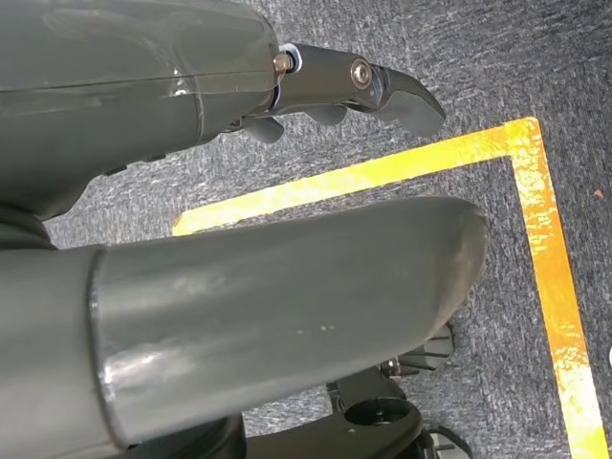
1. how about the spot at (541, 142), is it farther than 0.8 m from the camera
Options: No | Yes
No
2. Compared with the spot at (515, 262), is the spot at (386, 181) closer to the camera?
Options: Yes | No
No
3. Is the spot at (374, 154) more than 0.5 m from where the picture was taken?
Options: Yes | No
Yes
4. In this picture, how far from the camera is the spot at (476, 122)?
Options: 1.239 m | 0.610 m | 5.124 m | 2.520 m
0.610 m
